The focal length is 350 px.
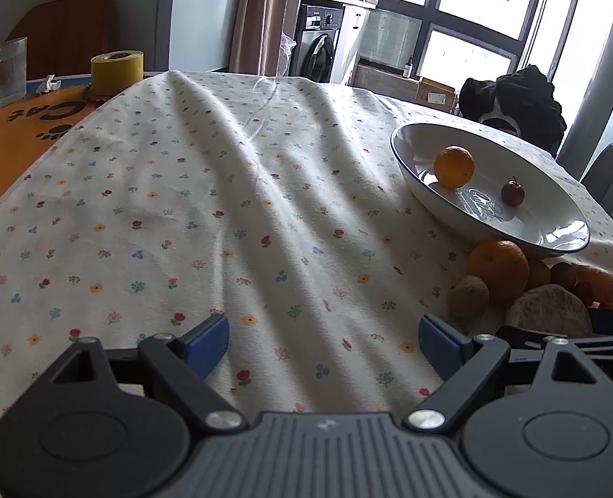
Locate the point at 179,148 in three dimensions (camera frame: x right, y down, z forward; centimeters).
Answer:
(-11.3, -8.7, 28.1)

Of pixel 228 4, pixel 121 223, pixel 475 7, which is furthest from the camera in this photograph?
pixel 475 7

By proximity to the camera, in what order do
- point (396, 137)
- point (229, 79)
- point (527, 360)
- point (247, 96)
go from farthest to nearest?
point (229, 79), point (247, 96), point (396, 137), point (527, 360)

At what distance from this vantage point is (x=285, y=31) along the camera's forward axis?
1386mm

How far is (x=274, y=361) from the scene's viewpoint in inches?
5.97

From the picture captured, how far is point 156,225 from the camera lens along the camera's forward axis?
0.20m

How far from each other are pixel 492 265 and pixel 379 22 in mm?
2913

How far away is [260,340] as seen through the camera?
0.16 m

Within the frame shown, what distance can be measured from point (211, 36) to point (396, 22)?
6.851 feet

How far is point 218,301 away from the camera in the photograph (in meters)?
0.17

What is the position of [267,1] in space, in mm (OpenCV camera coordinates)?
(-150, -865, 982)

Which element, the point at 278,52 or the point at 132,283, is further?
the point at 278,52

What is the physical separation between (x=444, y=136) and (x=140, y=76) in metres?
0.40

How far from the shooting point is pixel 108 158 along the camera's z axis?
253 mm

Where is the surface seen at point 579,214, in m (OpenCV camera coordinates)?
(0.260, -0.031, 0.253)

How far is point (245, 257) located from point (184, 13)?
91.4 cm

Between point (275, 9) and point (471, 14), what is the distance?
6.252ft

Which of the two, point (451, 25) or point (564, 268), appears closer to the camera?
point (564, 268)

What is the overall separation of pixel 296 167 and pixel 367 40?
2812mm

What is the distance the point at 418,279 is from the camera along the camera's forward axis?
0.672 ft

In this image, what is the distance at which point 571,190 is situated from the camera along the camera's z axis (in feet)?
1.29

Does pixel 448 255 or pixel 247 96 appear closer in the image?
pixel 448 255

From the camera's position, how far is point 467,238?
228mm
